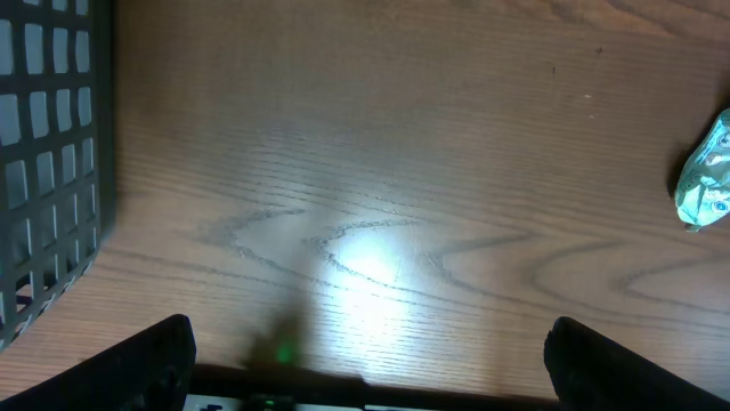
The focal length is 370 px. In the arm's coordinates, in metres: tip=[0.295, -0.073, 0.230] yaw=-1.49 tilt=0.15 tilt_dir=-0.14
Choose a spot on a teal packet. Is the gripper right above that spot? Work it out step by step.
Teal packet: at (703, 187)
Spot straight below the gripper: (357, 159)
Error right in the picture ≈ 0.282 m
Error up in the picture ≈ -0.012 m
Picture right, in the arm's axes = (cos(yaw), sin(yaw)) = (cos(-1.49), sin(-1.49)) = (0.081, -0.997)
Picture up, in the arm's axes = (-sin(yaw), cos(yaw)) = (0.997, 0.081)
Move = error right × picture right + error up × picture up = 0.282 × (0.081, -0.997) + (-0.012) × (0.997, 0.081) = (0.011, -0.282) m
New position = tip + move = (0.295, -0.073) + (0.011, -0.282) = (0.306, -0.355) m
Distance to move = √(0.011² + (-0.282)²) = 0.282 m
Lined up (within 0.02 m)? 0.282 ≥ 0.02, so no
